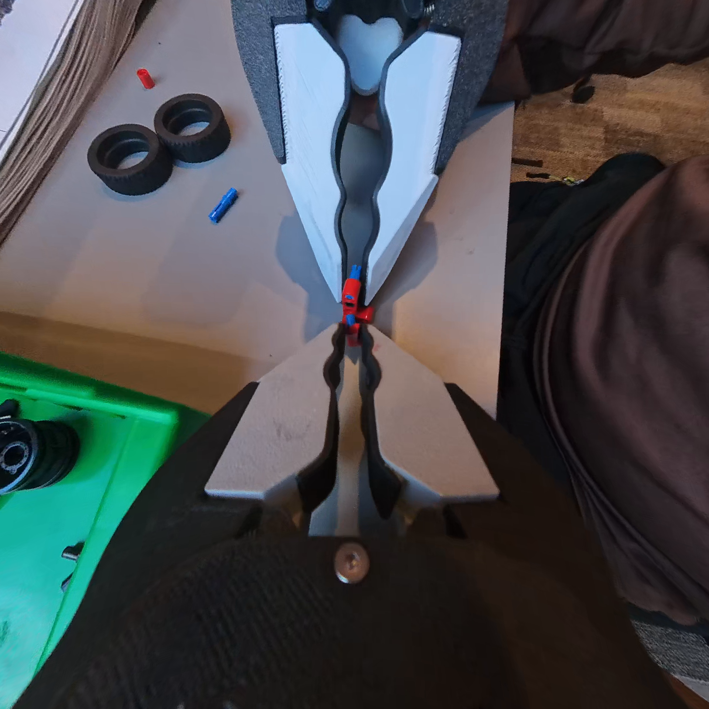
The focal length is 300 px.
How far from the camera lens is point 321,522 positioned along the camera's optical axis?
136mm

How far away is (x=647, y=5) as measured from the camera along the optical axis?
17.2 cm

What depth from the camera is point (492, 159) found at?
0.19 metres

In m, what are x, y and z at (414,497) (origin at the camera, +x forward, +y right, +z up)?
(0.066, 0.013, -0.032)

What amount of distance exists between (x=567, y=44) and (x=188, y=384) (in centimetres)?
29.9

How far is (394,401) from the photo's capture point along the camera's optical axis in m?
0.09

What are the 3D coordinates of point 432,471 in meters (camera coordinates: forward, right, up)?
(0.068, 0.018, -0.027)

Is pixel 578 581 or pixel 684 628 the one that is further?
pixel 684 628

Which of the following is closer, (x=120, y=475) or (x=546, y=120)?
(x=120, y=475)

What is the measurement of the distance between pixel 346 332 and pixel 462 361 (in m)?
0.06

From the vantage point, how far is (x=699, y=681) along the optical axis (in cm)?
65.4

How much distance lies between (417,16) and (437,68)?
1.6 cm

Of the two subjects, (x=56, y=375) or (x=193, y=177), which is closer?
(x=56, y=375)

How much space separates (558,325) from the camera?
230 mm

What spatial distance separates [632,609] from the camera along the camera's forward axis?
28.2 cm

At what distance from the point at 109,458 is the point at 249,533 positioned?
125 mm

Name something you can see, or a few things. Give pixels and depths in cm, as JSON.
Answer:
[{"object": "black wheel", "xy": [30, 452], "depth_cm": 12.7}, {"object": "green bin", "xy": [96, 479], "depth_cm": 13.8}, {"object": "beige table", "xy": [153, 268], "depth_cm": 17.2}, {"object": "loose blue pin", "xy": [222, 205], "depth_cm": 17.8}]

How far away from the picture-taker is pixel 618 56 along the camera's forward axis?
0.645 ft
